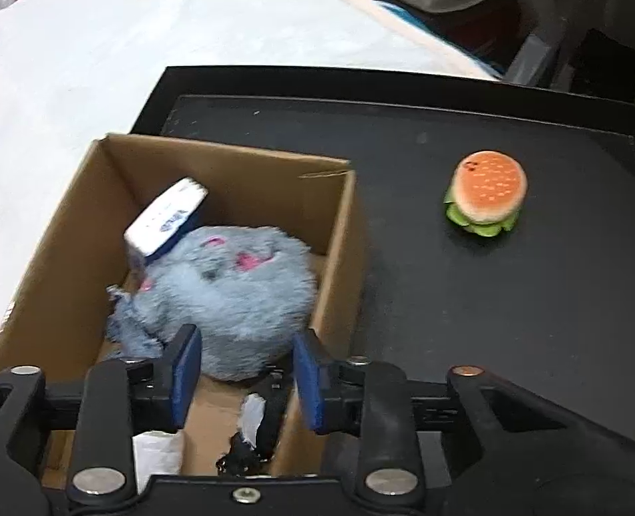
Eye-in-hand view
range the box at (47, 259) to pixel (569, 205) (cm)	34
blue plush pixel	(228, 292)
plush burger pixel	(488, 192)
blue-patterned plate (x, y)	can't see any blue-patterned plate
